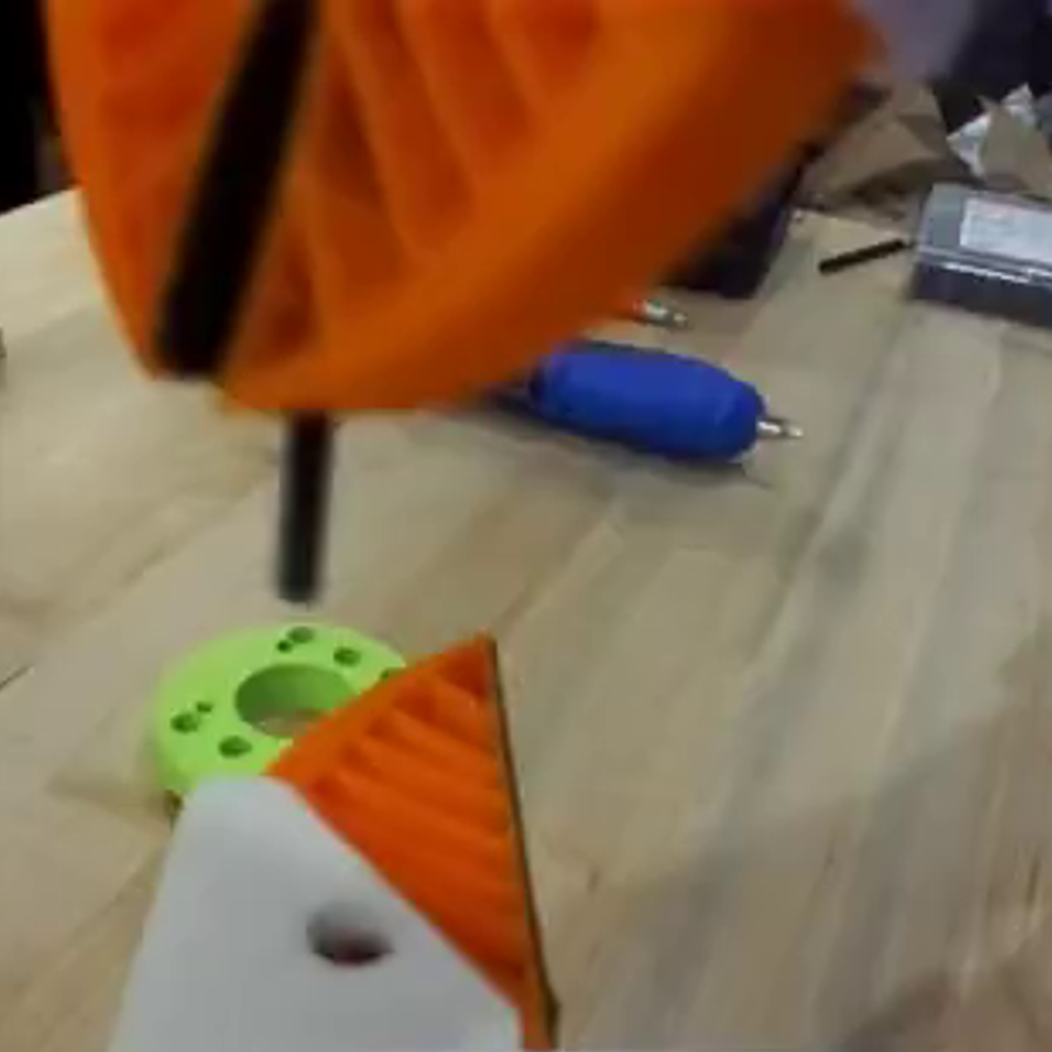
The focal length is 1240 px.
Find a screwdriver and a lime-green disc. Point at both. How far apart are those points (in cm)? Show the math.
Screwdriver: pixel (655, 403), depth ≈ 58.0 cm
Lime-green disc: pixel (263, 679), depth ≈ 41.2 cm
Difference across the image ≈ 19.2 cm
Depth difference = 58.0 − 41.2 = 16.8 cm
Straight-line distance = √(difference across the image² + depth difference²) = √(19.2² + 16.8²) = 25.5 cm
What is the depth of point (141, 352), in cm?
10.8
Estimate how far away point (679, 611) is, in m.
0.50
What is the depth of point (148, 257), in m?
0.10
